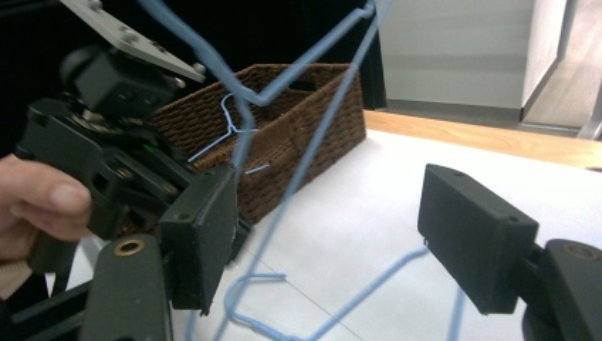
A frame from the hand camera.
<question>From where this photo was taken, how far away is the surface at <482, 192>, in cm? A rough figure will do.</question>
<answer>about 8 cm</answer>
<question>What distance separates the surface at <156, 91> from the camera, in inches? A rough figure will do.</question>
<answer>about 7 in</answer>
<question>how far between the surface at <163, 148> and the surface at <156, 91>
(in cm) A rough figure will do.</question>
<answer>about 4 cm</answer>
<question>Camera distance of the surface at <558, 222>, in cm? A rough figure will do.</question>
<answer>about 29 cm</answer>
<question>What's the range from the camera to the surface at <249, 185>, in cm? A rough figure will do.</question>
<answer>about 37 cm</answer>
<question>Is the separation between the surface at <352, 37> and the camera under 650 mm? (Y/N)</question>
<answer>N</answer>
